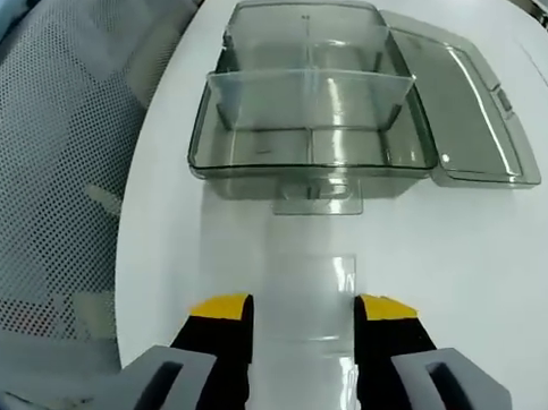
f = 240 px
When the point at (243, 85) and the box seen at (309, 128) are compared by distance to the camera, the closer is the point at (243, 85).
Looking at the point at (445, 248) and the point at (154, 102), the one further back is the point at (154, 102).
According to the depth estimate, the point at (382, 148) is 14 centimeters from the camera.
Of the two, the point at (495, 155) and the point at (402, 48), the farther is the point at (402, 48).
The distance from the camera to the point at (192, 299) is 13 centimeters.
